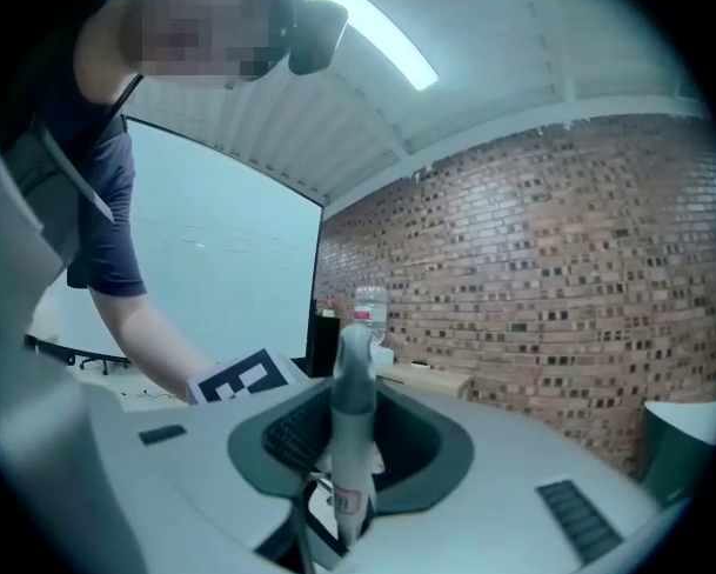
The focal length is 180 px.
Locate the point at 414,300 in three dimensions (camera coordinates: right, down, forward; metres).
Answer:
(0.435, 0.104, 1.328)

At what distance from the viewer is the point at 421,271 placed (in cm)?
132.0

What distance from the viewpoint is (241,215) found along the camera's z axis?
649mm

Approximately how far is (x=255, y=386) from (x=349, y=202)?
7.712 feet

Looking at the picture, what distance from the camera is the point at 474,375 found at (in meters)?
0.921

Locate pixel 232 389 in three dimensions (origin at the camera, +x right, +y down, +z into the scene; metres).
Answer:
(-0.079, 0.065, 0.088)

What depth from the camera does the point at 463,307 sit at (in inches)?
41.58

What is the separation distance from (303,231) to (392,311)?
0.941m

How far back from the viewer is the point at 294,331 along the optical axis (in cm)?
83.6

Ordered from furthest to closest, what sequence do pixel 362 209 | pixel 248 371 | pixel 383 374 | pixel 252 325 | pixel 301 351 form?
pixel 362 209 > pixel 383 374 > pixel 301 351 > pixel 252 325 > pixel 248 371

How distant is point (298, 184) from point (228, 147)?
3.479 ft

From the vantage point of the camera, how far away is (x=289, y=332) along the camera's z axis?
815 mm

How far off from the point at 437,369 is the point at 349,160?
2.334 meters

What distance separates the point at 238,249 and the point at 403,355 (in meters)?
1.283

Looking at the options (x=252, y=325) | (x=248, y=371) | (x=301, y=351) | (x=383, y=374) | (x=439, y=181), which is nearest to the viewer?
(x=248, y=371)

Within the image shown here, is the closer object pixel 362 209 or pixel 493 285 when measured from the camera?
pixel 493 285

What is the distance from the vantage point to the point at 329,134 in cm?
151.1

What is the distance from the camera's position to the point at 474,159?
1.078 meters

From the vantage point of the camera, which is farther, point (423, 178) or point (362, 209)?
point (362, 209)

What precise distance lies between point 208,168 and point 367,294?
1166 mm

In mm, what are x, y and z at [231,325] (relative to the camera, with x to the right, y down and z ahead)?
(-507, 153, 607)

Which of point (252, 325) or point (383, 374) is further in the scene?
point (383, 374)

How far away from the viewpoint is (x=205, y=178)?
1.684 ft
